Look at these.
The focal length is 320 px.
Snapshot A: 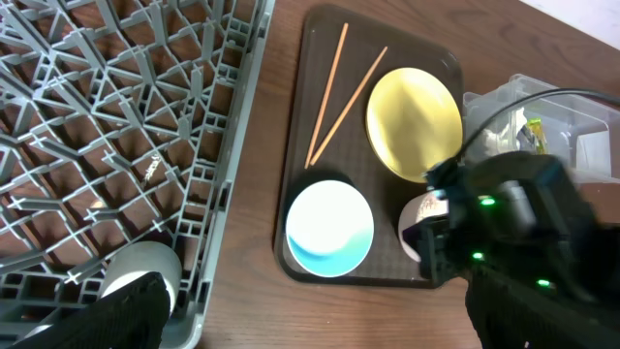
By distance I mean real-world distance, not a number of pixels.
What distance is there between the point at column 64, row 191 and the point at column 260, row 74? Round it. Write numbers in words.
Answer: Twenty-seven centimetres
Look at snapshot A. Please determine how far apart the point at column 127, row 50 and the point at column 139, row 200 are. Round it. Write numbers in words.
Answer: Eighteen centimetres
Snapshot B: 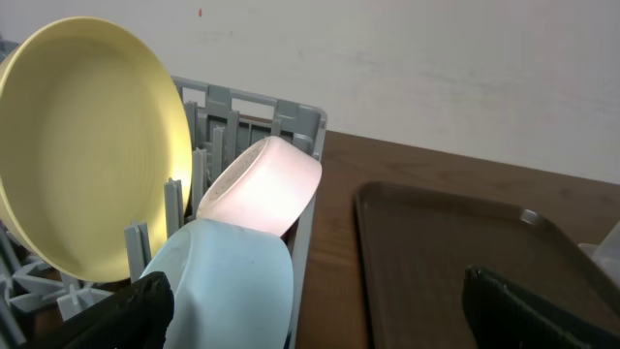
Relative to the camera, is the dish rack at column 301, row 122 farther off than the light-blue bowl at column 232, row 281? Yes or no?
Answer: Yes
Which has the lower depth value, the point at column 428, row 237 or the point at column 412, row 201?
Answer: The point at column 428, row 237
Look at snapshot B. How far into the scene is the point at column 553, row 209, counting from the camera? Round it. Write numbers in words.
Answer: Fifty-two centimetres
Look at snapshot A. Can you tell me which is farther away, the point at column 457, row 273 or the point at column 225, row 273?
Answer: The point at column 225, row 273
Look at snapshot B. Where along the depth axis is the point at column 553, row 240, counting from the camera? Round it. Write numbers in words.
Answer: Forty-four centimetres
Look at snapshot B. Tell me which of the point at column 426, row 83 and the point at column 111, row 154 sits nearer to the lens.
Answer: The point at column 111, row 154
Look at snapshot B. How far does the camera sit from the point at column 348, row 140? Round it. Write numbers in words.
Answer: Sixty centimetres
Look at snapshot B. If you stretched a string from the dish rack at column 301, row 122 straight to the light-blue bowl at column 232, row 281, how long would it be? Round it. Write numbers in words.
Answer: Thirty-two centimetres
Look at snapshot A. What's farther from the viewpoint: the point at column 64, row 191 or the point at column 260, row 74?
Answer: The point at column 260, row 74
